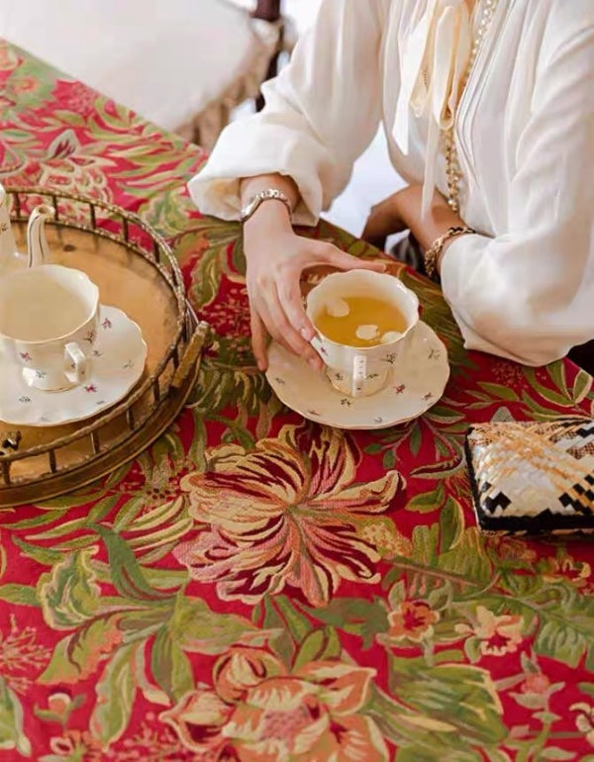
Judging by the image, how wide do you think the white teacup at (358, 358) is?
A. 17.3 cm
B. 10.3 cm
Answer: B.
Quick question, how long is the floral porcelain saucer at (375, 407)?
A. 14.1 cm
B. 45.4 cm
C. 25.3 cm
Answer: A.
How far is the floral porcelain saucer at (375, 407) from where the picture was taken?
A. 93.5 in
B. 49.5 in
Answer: B.
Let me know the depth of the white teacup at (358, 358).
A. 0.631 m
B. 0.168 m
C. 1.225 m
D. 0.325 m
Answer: C.
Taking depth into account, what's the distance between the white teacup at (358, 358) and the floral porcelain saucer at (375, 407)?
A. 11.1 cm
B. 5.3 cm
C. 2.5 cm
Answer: B.
